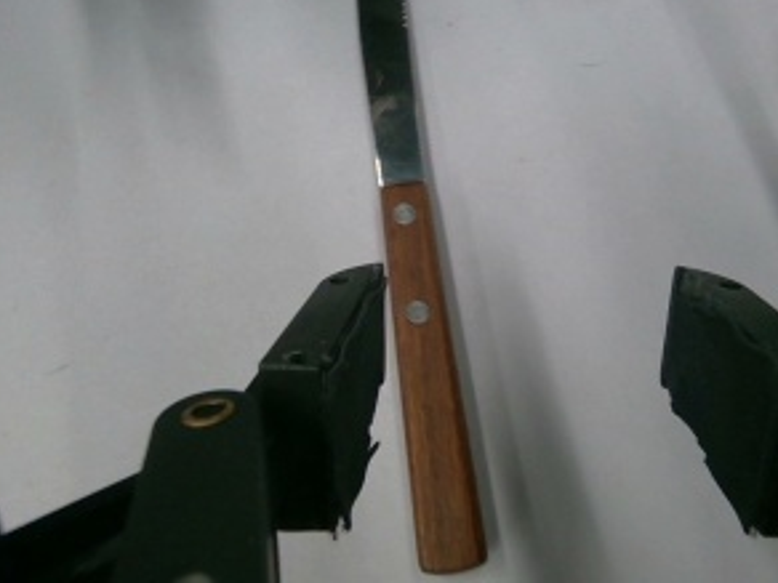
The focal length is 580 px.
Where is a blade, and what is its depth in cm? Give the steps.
Location: (385, 38)
Opposite edges: (366, 65), (408, 61)
Size in pixels = sqrt((408 - 366)^2 + (65 - 61)^2) = 42 px
True size: about 1.3 cm
Depth = focal length * true size / size in pixels = 580 * 1.3 / 42 = 18.0 cm
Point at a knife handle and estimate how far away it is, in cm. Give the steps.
Location: (443, 483)
Opposite edges: (401, 382), (456, 373)
Size in pixels = sqrt((456 - 401)^2 + (382 - 373)^2) = 56 px
True size: about 1.4 cm
Depth = focal length * true size / size in pixels = 580 * 1.4 / 56 = 14.5 cm
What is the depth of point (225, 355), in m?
0.15
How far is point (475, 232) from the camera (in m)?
0.16
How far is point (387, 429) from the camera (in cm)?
14.7
